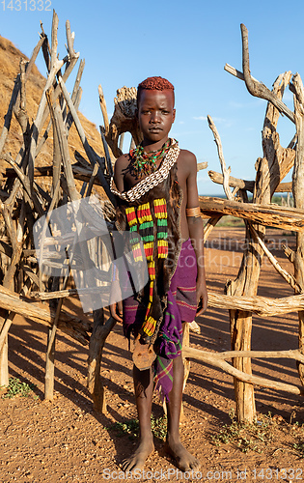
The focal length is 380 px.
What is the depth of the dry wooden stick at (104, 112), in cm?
274.6
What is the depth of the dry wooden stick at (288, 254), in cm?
243.4
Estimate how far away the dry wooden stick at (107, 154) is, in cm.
269.1
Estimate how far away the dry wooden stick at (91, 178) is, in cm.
260.3
